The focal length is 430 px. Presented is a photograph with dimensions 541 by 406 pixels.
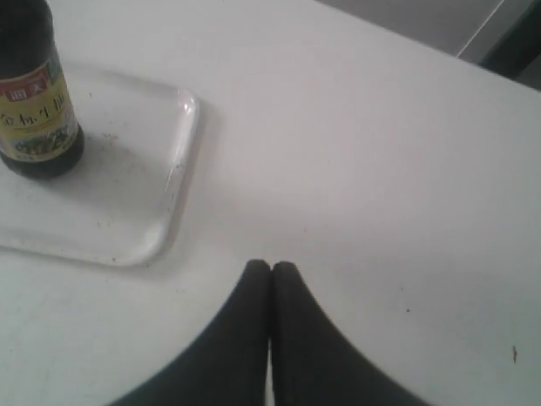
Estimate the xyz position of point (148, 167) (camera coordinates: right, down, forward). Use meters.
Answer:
(-0.114, -0.033, 0.403)

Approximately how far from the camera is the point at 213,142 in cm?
43.1

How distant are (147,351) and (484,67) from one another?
3.219ft

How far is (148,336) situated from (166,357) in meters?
0.022

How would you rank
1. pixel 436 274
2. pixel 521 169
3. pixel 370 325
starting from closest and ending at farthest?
pixel 370 325, pixel 436 274, pixel 521 169

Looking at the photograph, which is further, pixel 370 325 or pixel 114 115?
pixel 114 115

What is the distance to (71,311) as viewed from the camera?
1.113 feet

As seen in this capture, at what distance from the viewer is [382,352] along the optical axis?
1.227 feet

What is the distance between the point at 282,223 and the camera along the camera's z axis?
40.7 centimetres

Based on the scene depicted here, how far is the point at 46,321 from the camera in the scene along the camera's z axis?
0.333m

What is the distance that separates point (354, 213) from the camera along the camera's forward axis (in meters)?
0.428

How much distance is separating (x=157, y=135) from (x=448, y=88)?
360 mm

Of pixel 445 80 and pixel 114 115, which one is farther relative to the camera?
pixel 445 80

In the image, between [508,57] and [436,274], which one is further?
[508,57]

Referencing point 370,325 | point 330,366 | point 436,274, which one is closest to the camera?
point 330,366

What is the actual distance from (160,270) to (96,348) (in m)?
0.074

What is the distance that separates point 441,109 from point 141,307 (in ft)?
1.315

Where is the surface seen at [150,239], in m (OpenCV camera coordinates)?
(-0.103, 0.031, 0.373)

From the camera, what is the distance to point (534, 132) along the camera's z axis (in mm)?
529

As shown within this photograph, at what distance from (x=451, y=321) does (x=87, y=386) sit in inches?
12.12

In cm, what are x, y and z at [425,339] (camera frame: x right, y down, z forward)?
(13.6, 11.9, 38.7)

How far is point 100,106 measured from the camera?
1.382 feet

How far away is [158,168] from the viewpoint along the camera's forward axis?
405 millimetres
